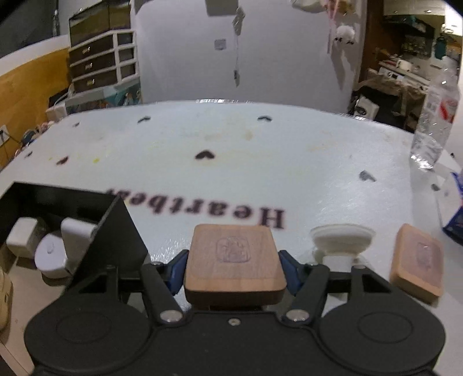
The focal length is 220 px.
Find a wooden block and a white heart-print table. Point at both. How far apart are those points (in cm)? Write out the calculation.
Wooden block: at (232, 264), depth ~ 11.0 cm
White heart-print table: at (231, 161), depth ~ 28.2 cm
Gap across the image ~ 8.5 cm
Depth gap = 28.2 - 11.0 = 17.2 cm
Total distance = sqrt(gap across the image**2 + depth gap**2) = sqrt(8.5**2 + 17.2**2) = 19.2 cm
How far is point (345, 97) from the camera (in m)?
0.876
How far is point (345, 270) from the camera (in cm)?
13.5
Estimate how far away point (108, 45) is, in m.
0.659
